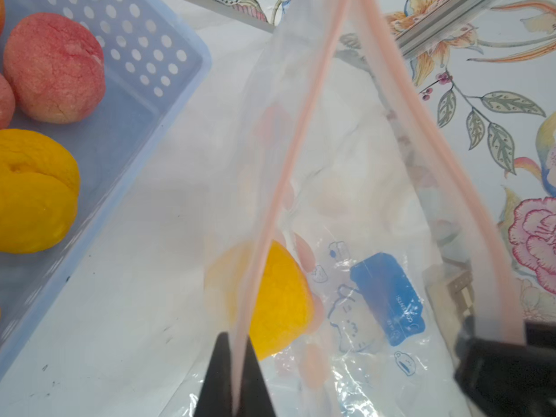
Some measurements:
Find the distance between the surface at (117, 308) and the surface at (136, 384). Measure in centimeters. Roughly is fine. Format: JSON
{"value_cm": 5}
Work out how far the surface at (136, 384) is from the camera's viewpoint. Measure in centimeters. Roughly is fine. Format: JSON
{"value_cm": 20}
Give the depth of the surface at (227, 23) relative to the camera. Measure in centimeters. Roughly is fine. Format: JSON
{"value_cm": 38}
How much further away from here is the surface at (74, 180) than the surface at (11, 218)? Measure in centimeters. Roughly is fine. Format: JSON
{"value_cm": 3}
So how far away from us is the surface at (469, 71) in this picture? Measure in centimeters. Roughly is fine. Format: JSON
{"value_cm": 60}
